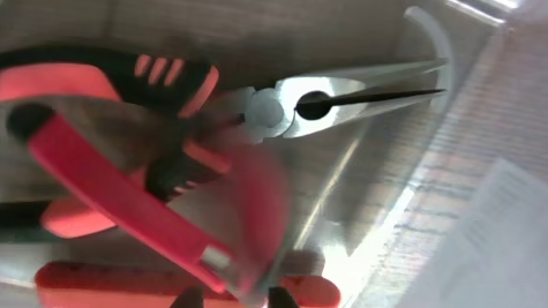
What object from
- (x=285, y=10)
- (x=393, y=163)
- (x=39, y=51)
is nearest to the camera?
(x=39, y=51)

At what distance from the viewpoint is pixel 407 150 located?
0.15 metres

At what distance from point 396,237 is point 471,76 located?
0.07 metres

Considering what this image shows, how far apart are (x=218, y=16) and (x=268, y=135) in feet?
0.14

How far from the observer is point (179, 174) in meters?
0.12

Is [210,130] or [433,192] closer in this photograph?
[210,130]

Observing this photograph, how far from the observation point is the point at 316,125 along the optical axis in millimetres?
131

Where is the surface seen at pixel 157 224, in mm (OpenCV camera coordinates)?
(-36, 22, 111)

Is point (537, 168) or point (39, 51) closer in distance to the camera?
point (39, 51)

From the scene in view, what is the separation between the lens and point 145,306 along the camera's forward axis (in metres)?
0.14

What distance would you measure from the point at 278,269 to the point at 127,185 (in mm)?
85

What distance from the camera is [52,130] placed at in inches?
3.80

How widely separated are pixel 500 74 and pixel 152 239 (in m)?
0.13

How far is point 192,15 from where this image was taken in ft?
0.39

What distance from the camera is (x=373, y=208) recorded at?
0.526ft

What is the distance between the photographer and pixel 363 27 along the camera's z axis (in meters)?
0.13

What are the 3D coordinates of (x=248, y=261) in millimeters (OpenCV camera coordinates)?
(-11, 45, 154)

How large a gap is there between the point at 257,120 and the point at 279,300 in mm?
62

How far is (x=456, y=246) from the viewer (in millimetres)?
134

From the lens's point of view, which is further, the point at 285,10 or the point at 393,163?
the point at 393,163

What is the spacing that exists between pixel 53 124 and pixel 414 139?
0.412 feet

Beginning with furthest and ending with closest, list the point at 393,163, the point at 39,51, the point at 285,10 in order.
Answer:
the point at 393,163
the point at 285,10
the point at 39,51

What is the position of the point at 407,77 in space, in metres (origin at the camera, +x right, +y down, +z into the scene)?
(0.047, -0.027, 0.139)
